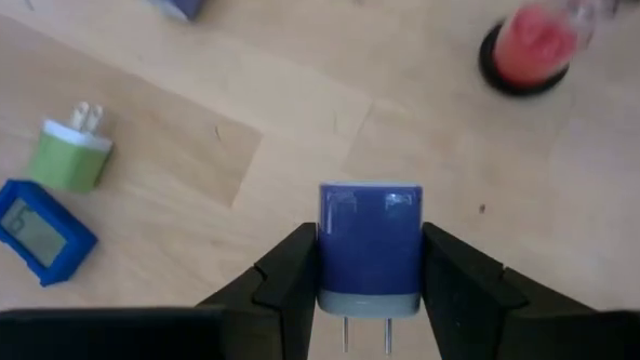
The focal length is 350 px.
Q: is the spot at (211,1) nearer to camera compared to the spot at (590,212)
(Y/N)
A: N
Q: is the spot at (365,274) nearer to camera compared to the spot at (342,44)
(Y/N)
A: Y
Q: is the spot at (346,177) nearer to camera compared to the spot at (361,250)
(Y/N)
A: N
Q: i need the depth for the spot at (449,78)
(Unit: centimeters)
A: around 19.6 cm
